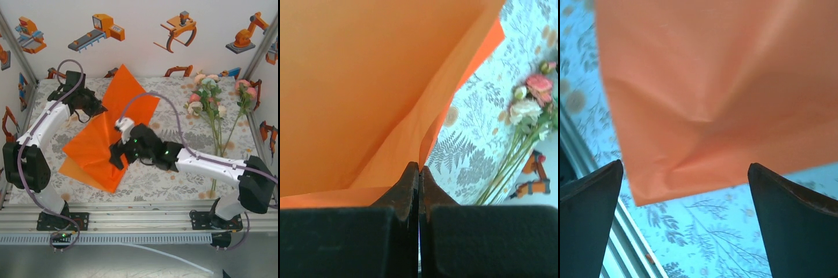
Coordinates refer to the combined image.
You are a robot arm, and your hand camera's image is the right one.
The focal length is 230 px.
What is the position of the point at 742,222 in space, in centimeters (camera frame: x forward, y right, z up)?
(29.1, 5.5, -10.6)

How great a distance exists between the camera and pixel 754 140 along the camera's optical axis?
0.924 ft

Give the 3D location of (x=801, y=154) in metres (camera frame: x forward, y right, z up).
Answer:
(0.288, 0.127, -0.019)

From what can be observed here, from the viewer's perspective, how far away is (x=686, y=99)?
0.775 feet

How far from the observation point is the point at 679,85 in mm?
233

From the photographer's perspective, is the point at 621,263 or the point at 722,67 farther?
the point at 621,263

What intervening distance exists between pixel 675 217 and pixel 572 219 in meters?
0.236

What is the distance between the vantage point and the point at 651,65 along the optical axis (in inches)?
9.14

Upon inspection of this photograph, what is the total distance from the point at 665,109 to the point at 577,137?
0.194 metres

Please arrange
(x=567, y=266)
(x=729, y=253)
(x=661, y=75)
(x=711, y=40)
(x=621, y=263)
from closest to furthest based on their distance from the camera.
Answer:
(x=567, y=266)
(x=711, y=40)
(x=661, y=75)
(x=729, y=253)
(x=621, y=263)

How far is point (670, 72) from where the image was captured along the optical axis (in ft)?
0.755

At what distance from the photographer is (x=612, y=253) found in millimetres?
318

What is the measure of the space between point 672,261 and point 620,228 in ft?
0.287

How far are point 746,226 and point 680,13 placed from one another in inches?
9.96

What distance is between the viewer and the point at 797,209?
0.087 m

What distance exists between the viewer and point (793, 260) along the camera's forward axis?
0.090m

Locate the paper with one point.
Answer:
[733,81]

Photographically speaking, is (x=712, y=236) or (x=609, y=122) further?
(x=609, y=122)
